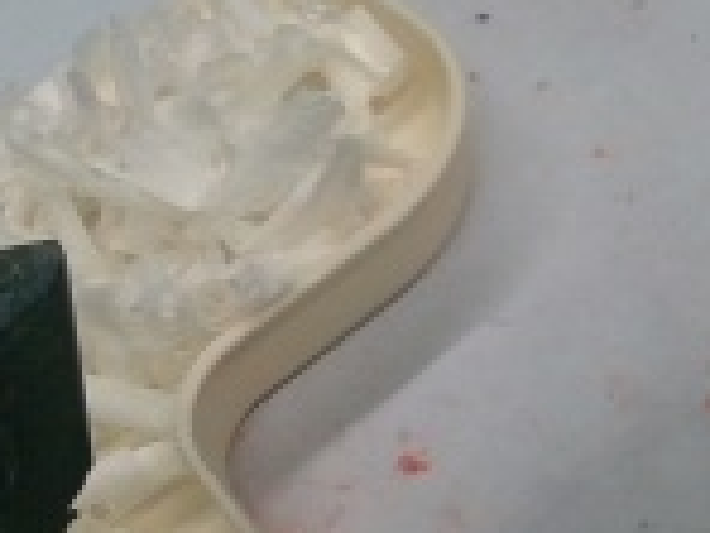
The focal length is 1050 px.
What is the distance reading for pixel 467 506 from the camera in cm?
15.0

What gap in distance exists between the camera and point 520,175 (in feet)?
0.604

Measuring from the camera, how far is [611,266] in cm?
16.8

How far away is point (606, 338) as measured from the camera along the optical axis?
16.0 centimetres

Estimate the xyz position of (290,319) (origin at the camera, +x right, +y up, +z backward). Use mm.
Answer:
(-10, -8, -159)

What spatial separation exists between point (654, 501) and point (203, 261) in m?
0.076

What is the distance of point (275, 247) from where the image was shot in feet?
0.528

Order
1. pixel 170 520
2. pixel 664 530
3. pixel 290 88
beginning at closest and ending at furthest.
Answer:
pixel 664 530
pixel 170 520
pixel 290 88

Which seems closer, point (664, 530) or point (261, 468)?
point (664, 530)

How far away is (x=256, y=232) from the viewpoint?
0.162 meters

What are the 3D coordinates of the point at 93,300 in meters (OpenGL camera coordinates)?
(-0.039, -0.005, -0.159)

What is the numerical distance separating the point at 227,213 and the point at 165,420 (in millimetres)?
33

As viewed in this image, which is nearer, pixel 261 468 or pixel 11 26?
pixel 261 468

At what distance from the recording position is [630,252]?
0.168 metres

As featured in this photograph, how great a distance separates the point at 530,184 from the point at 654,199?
2.2cm

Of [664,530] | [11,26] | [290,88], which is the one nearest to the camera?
[664,530]

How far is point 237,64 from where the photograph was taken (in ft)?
0.601

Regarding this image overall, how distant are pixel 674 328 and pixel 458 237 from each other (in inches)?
1.61

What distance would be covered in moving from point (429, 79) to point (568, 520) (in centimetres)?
7.8

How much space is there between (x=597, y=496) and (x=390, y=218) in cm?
5.2

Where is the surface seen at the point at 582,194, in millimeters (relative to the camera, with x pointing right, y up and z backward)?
(39, 12, -178)

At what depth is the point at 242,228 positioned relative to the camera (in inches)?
6.42

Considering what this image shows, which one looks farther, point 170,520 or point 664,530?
point 170,520
